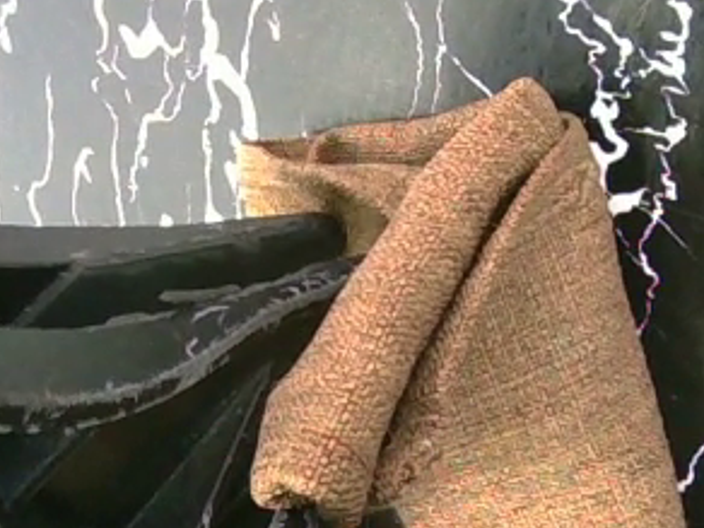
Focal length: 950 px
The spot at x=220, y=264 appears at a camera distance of 6.6 inches.
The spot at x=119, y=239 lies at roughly 6.3 inches from the camera.
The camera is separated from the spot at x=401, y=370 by 4.9 inches.
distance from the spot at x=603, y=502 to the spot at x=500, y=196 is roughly 2.1 inches
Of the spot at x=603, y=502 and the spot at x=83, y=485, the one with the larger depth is the spot at x=603, y=502.
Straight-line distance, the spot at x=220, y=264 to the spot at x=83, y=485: 2.0 inches.
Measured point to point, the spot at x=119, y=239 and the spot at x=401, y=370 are 2.4 inches apart.
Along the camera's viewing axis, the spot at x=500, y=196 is 5.6 inches out.
